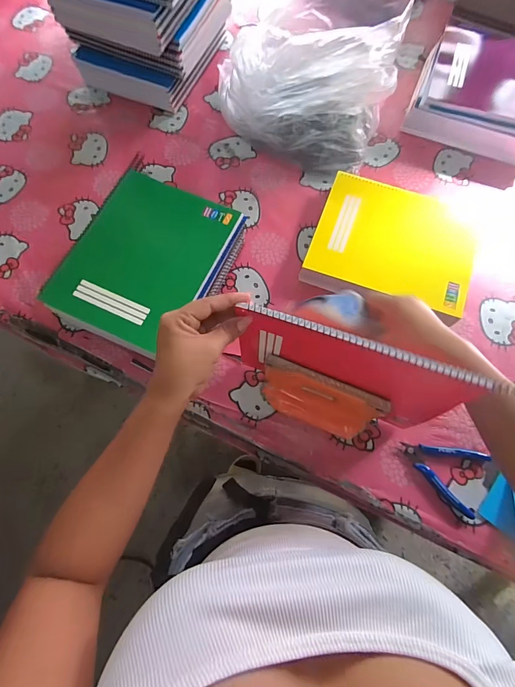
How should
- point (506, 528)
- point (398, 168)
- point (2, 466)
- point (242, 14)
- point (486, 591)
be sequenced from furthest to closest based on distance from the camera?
point (2, 466), point (486, 591), point (242, 14), point (398, 168), point (506, 528)

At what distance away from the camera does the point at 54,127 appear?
2.305 ft

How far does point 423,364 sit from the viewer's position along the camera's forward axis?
0.330m

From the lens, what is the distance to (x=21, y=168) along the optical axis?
2.199 feet

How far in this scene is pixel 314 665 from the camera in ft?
0.655

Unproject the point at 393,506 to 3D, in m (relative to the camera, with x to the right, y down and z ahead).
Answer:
(0.185, 0.222, 0.485)

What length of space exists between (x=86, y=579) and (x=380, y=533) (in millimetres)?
1202

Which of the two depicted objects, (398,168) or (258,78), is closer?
(258,78)

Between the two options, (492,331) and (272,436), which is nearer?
(272,436)

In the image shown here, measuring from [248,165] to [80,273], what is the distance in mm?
369

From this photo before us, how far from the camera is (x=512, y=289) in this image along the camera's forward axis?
588 millimetres

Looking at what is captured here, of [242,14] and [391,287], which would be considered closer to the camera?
[391,287]

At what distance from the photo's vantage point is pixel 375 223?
1.889ft

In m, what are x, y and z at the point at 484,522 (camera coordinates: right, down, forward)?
(0.303, 0.239, 0.475)

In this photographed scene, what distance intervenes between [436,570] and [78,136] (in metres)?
1.606

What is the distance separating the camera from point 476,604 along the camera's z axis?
1175 mm

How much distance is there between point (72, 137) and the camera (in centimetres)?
69.3

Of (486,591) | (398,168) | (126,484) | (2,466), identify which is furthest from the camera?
(2,466)

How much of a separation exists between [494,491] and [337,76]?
26.29 inches

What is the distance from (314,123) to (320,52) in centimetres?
10.5

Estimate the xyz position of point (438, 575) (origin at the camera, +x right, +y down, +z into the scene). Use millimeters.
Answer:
(619, 793, 1222)

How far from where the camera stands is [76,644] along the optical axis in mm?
248

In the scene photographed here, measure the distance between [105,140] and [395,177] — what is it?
1.828 ft
